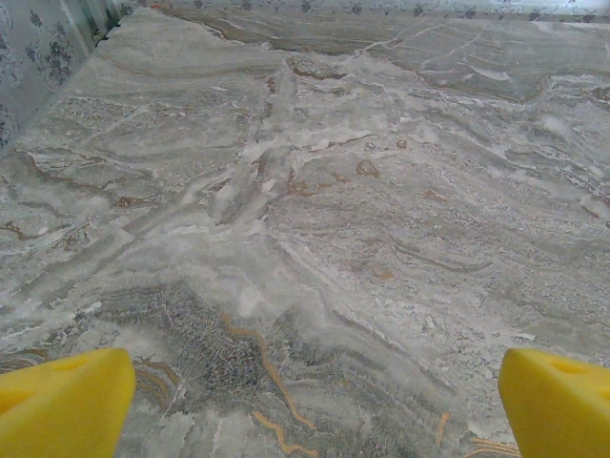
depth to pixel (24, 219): 20.8cm.
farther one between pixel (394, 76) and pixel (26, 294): Pixel (394, 76).
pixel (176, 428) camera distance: 14.3cm.
